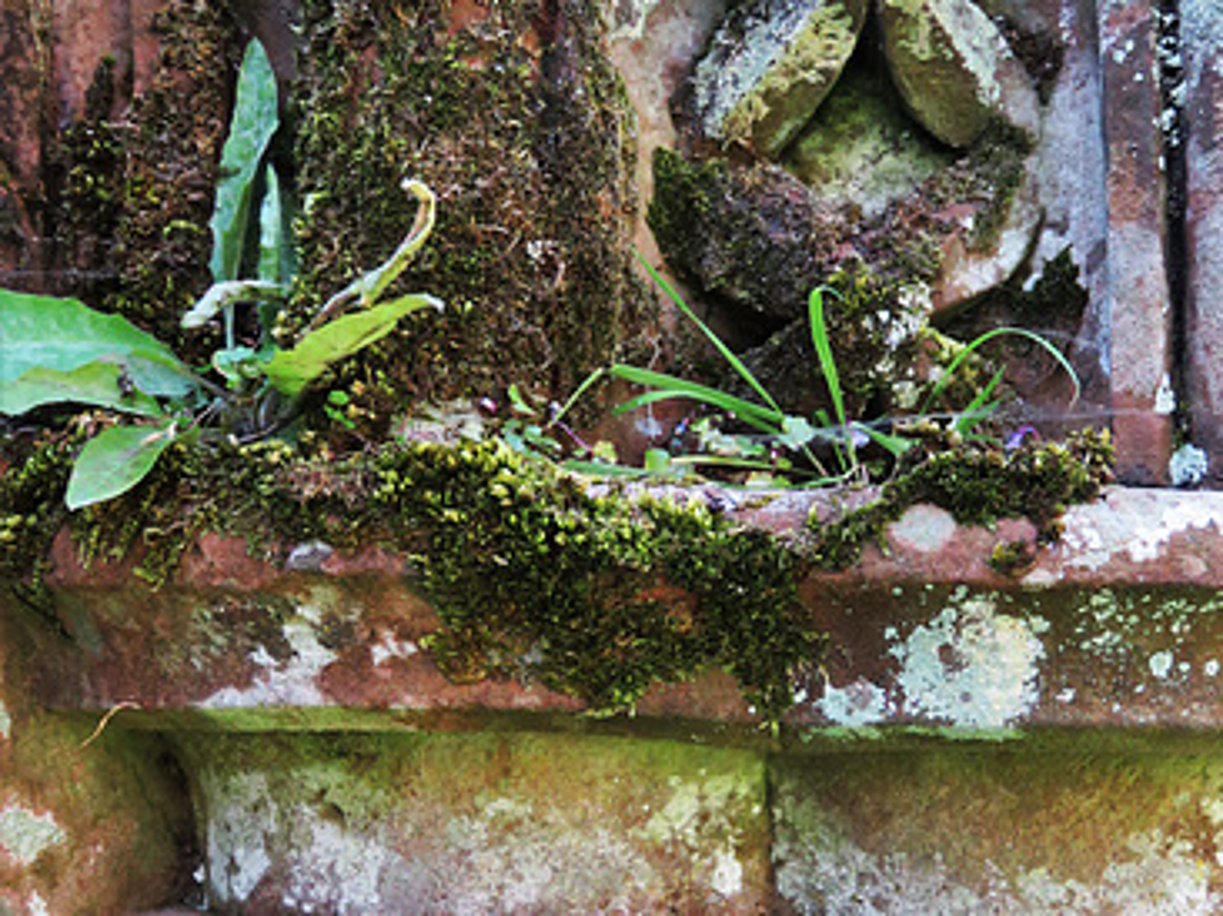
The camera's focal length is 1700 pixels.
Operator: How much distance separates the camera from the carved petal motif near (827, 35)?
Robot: Approximately 41.7 cm
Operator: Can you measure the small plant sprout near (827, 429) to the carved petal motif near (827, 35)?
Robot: Approximately 10.5 cm
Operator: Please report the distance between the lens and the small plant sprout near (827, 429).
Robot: Approximately 38.5 cm
